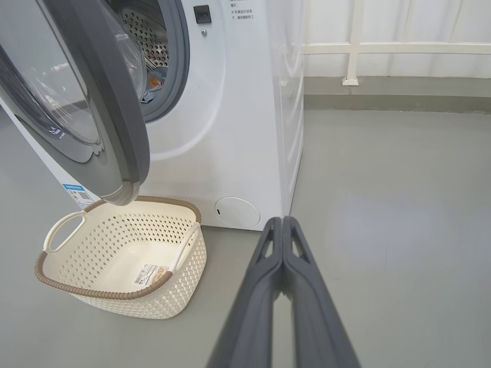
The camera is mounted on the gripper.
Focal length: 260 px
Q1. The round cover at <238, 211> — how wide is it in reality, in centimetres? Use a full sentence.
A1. Side to side, the width of the round cover at <238, 211> is about 10.3 centimetres.

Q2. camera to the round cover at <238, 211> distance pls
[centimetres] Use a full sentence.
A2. The camera is separated from the round cover at <238, 211> by 55.8 centimetres.

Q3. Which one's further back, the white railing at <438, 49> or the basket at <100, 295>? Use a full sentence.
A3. When the white railing at <438, 49> and the basket at <100, 295> are compared by camera distance, the farther is the white railing.

